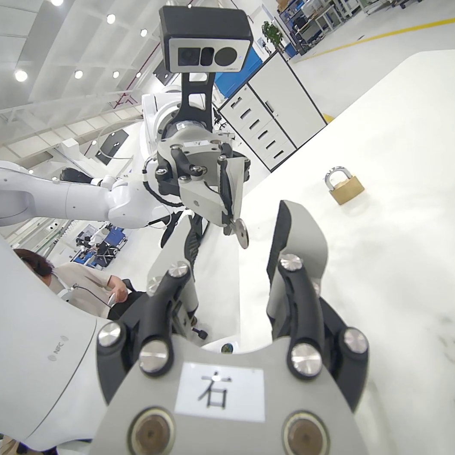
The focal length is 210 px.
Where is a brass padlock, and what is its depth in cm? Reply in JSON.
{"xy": [349, 188], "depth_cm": 31.8}
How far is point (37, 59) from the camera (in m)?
2.89
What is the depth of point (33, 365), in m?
0.27
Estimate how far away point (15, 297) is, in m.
0.30
